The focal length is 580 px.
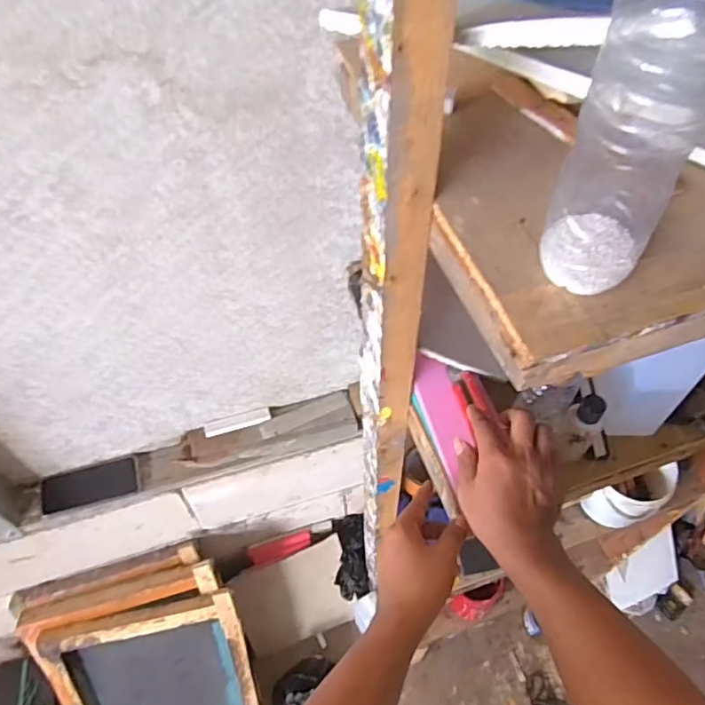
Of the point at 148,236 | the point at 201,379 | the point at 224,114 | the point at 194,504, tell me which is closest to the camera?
the point at 224,114

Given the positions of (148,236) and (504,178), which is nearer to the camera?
(504,178)

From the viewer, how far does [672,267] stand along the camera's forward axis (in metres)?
0.401

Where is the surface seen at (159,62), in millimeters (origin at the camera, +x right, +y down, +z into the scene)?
(-175, -264, 580)

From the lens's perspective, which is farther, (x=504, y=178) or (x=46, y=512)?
(x=46, y=512)

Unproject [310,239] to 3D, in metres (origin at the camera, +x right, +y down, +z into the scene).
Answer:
(-0.052, -0.146, 0.796)

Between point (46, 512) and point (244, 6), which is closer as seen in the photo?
point (244, 6)

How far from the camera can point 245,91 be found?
625 mm

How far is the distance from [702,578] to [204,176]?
151.9 centimetres

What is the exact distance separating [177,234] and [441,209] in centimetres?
38.7

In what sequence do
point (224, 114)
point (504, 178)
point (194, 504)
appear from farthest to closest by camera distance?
point (194, 504) → point (224, 114) → point (504, 178)

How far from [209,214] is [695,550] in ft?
4.902

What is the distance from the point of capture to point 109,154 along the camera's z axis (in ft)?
2.063

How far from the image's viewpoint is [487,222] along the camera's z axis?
44.3 centimetres

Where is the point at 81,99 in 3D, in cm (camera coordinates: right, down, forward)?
(-24.9, -23.0, 58.4)

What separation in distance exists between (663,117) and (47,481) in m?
1.040

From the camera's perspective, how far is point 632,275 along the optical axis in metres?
0.396

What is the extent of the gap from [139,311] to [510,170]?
1.721ft

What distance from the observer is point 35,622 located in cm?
108.3

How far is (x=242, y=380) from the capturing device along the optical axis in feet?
3.203

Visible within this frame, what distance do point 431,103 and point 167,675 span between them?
1.222 metres

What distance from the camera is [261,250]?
0.777m

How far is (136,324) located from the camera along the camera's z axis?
0.812 metres
